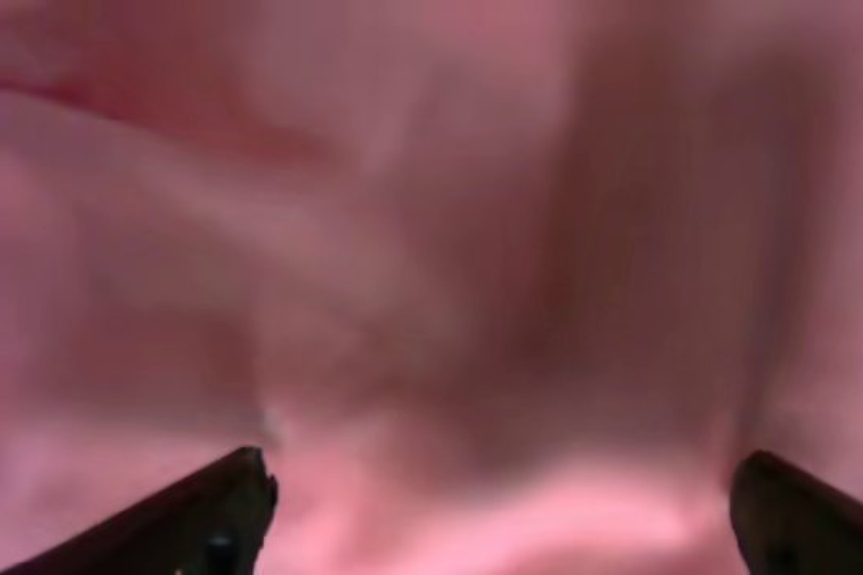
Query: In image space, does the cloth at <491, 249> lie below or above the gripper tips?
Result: above
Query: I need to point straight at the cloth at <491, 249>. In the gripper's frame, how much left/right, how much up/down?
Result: left 2 millimeters / up 37 millimeters
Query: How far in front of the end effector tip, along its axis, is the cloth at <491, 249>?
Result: 18 millimeters
